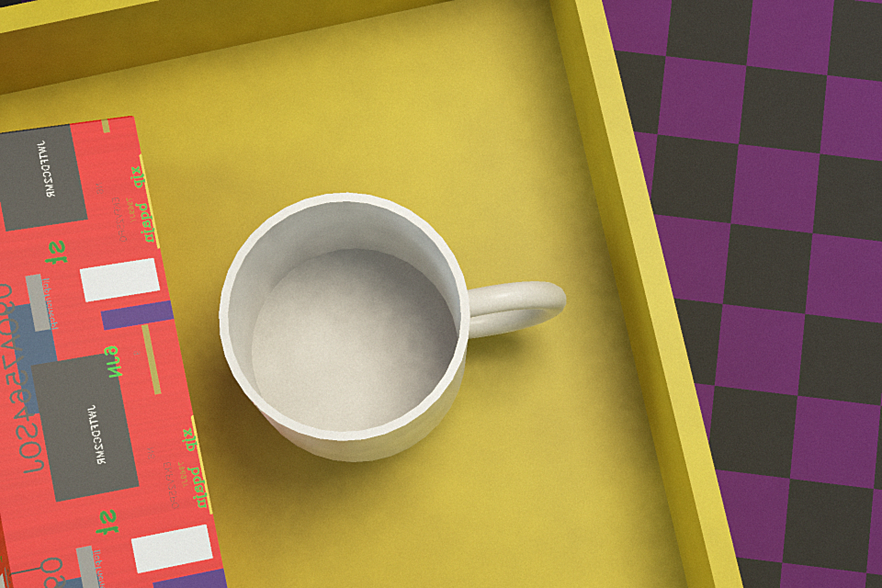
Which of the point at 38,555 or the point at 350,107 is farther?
the point at 350,107

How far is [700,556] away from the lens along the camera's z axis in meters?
0.692

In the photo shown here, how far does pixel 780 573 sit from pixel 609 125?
0.616 feet

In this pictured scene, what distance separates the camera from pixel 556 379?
29.77 inches

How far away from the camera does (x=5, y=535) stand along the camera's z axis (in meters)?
0.661

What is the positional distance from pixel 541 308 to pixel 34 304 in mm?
178

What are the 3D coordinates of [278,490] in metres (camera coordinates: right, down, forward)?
(-0.062, 0.075, 0.749)

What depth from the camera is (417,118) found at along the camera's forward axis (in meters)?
0.773

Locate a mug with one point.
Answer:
(359,323)

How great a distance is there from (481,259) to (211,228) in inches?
4.20

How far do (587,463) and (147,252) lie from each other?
0.188 metres

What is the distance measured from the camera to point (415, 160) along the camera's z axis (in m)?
0.770

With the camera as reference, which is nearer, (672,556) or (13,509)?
(13,509)

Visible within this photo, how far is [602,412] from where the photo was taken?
29.69 inches

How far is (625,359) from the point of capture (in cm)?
75.8

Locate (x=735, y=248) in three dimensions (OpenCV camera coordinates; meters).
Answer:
(0.116, -0.018, 0.768)

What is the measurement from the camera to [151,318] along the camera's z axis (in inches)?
27.17
